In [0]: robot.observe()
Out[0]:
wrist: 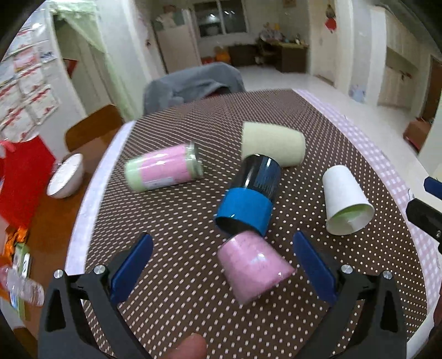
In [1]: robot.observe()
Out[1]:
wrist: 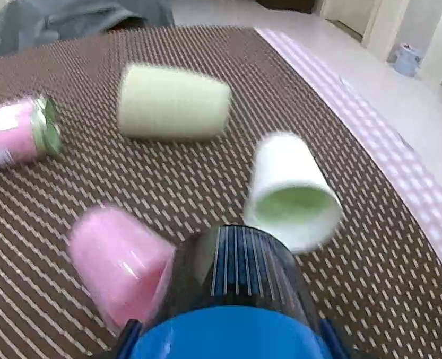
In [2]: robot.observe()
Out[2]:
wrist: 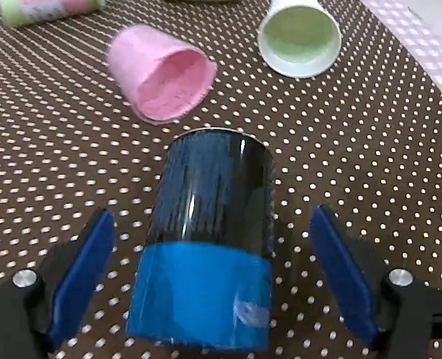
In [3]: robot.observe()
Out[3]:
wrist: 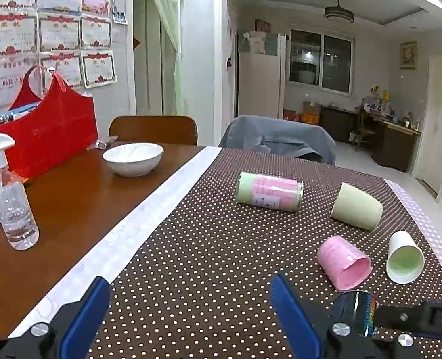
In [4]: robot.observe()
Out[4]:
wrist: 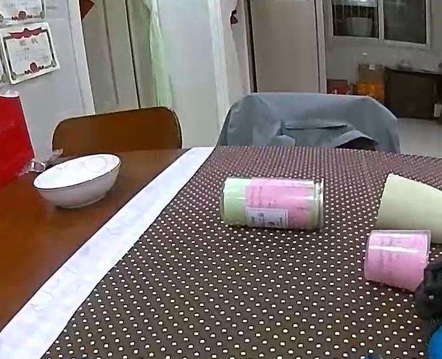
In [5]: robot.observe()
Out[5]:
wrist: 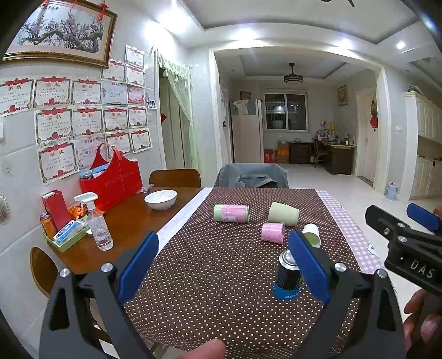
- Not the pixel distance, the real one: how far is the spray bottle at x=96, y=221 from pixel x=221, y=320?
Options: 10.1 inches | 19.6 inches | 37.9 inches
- 19.6 inches
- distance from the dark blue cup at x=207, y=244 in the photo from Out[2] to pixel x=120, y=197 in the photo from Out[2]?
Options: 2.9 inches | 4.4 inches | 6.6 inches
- 4.4 inches
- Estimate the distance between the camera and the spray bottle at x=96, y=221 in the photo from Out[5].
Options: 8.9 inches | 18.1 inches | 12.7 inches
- 18.1 inches
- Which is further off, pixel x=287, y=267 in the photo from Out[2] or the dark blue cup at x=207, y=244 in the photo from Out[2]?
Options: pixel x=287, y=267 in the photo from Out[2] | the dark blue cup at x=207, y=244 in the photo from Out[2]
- pixel x=287, y=267 in the photo from Out[2]
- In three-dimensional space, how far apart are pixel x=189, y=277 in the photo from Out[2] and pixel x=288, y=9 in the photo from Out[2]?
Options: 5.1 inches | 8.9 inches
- 8.9 inches
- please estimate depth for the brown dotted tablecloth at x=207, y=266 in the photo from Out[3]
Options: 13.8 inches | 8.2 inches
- 13.8 inches
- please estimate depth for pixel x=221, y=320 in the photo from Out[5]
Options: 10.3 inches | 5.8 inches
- 10.3 inches
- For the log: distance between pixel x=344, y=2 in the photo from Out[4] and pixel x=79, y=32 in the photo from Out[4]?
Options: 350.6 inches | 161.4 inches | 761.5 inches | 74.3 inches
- 161.4 inches
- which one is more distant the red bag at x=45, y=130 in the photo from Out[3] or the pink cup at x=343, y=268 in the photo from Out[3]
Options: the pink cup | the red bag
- the red bag
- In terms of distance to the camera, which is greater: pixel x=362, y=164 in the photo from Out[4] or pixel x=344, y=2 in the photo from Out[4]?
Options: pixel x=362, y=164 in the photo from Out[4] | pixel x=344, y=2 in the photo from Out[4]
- pixel x=344, y=2 in the photo from Out[4]
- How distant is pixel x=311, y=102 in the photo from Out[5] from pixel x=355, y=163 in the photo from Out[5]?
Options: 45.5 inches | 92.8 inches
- 92.8 inches
